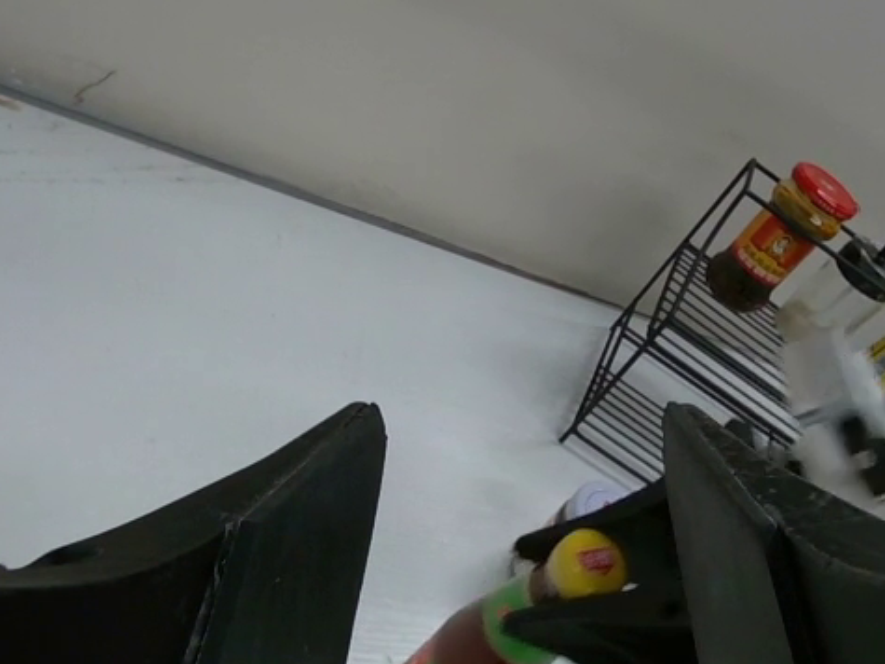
The real-world width of the jar at <813, 204> is close to 5.5 centimetres.
